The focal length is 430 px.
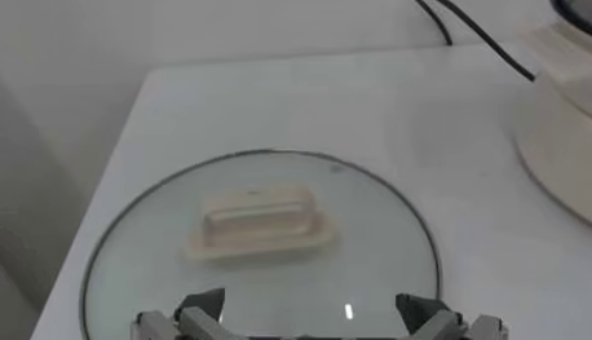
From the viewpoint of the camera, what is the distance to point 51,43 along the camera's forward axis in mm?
595

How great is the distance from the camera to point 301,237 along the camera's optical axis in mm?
315

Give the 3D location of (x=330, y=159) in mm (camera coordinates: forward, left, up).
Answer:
(432, -34, 10)

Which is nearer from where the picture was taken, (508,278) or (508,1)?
(508,278)

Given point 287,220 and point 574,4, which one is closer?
point 287,220

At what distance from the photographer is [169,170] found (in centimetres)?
44.0

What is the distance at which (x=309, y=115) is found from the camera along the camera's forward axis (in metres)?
0.514

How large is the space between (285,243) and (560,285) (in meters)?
0.209

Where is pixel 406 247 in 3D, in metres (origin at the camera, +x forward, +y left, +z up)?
(0.342, -0.089, -0.063)

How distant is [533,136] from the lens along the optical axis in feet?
1.336

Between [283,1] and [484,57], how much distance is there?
0.298 metres

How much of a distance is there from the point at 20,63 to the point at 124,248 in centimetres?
42.1

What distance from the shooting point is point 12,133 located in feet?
2.189

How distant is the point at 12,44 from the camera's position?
1.936 feet

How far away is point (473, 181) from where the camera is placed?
0.412 metres

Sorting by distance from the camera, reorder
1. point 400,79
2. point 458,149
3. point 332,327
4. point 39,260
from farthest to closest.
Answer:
point 39,260 → point 400,79 → point 458,149 → point 332,327

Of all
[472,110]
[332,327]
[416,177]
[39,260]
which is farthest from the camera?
[39,260]

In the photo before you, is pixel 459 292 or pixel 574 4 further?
pixel 574 4

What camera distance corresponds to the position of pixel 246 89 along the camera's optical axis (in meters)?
0.569

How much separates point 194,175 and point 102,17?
0.314 metres

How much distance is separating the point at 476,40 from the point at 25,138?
2.382ft

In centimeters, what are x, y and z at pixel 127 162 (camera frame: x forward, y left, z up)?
(45.4, 18.2, 0.8)

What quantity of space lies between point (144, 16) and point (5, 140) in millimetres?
315
